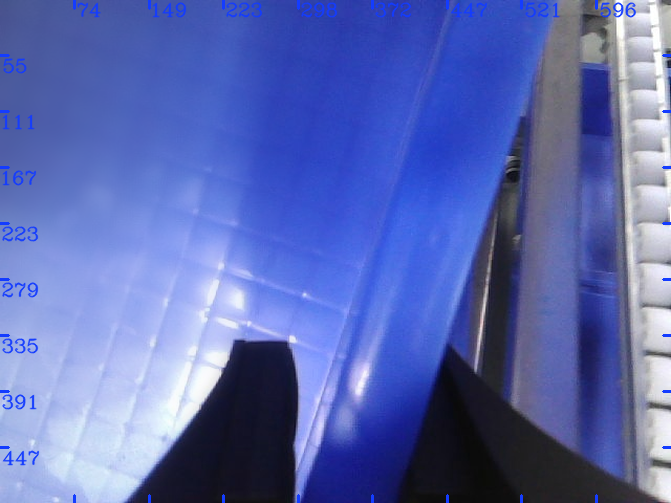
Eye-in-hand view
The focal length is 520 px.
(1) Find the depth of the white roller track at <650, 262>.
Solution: Roughly 0.358 m.
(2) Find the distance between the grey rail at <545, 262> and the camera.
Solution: It's 0.328 m away.
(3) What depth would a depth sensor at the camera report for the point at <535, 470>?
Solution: Its depth is about 0.068 m.
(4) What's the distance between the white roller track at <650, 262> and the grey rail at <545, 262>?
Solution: The distance is about 0.089 m.
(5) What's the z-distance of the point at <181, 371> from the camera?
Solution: Its depth is about 0.253 m.
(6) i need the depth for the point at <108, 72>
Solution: That's 0.263 m.
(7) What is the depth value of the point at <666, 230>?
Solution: Roughly 0.368 m from the viewpoint.
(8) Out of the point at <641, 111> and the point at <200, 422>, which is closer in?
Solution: The point at <200, 422> sits closer.
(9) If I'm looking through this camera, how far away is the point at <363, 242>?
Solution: It's about 0.253 m away.
